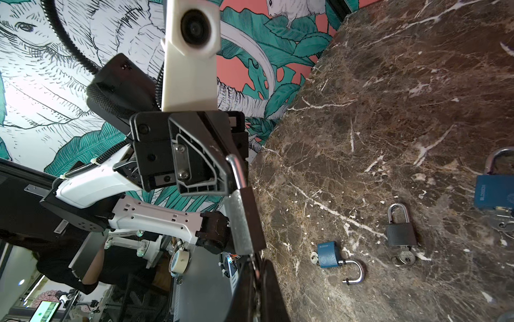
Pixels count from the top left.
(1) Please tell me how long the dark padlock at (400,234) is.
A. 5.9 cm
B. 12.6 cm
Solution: A
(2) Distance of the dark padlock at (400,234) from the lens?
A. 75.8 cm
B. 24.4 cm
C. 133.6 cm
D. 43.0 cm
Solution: B
